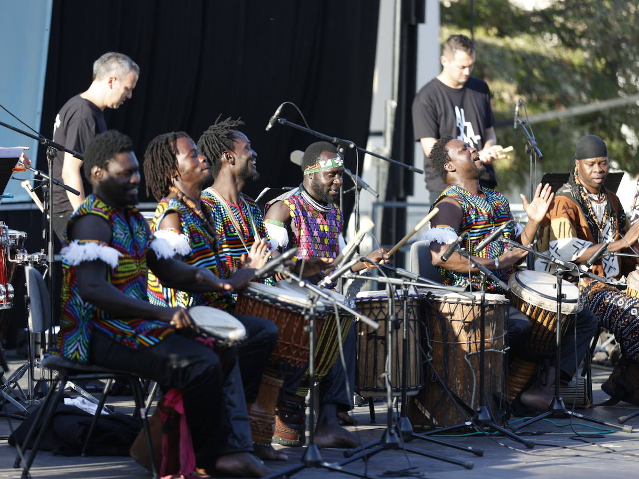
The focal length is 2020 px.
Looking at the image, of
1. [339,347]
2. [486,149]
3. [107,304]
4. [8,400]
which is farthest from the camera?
[486,149]

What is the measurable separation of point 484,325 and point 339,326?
2.48 meters

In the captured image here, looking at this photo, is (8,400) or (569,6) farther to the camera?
(569,6)

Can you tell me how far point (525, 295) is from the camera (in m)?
12.2

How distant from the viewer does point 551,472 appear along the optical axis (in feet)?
30.7

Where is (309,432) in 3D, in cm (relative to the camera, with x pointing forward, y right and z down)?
(848, -4, 81)

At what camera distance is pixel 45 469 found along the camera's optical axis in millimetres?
9132

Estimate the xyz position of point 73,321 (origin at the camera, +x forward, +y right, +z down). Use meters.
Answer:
(8.63, -1.05, 0.35)

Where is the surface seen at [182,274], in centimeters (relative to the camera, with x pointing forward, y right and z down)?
(916, -62, 16)

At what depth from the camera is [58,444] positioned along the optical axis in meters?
9.84

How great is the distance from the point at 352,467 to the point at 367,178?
15.3 meters

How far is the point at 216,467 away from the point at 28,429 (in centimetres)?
138

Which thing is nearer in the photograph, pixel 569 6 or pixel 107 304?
pixel 107 304

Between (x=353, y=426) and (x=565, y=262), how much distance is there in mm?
1647

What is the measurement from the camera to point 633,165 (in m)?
36.8

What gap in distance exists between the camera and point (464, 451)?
34.0ft

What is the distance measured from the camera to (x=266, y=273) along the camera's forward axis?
351 inches

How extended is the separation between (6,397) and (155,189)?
183cm

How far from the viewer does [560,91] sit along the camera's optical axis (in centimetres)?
3666

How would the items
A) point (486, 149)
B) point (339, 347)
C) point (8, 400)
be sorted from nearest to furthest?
point (339, 347)
point (8, 400)
point (486, 149)

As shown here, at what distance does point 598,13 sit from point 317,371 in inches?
1064

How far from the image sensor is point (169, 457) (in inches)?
343

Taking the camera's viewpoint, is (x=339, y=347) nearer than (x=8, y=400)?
Yes
